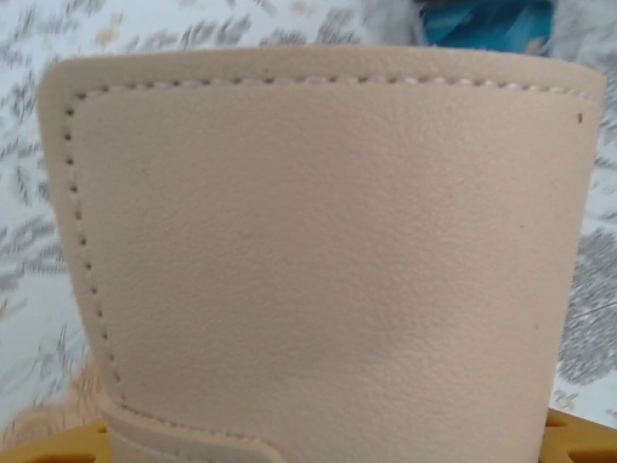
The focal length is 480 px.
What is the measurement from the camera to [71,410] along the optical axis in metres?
0.222

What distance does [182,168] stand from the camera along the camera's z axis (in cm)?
4.8

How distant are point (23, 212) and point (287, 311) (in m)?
0.260

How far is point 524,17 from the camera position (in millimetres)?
282

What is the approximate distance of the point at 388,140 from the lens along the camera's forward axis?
47 mm

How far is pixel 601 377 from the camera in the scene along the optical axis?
245 mm

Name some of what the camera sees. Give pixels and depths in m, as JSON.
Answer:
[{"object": "tan card holder", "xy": [326, 271], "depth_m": 0.048}]

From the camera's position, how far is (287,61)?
0.046 metres

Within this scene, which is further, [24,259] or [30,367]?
[24,259]

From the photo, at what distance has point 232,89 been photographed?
4.7cm

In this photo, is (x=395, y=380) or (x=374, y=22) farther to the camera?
(x=374, y=22)

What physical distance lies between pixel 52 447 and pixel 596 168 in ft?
1.070

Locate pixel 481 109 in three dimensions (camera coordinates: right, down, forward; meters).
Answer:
(0.017, -0.012, 0.047)

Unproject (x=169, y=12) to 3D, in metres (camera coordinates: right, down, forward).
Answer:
(-0.093, -0.146, 0.325)

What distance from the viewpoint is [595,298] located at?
263 millimetres

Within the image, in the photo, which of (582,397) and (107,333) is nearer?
(107,333)

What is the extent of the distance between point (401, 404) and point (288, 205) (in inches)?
0.96

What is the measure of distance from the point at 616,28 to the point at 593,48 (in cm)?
3.1
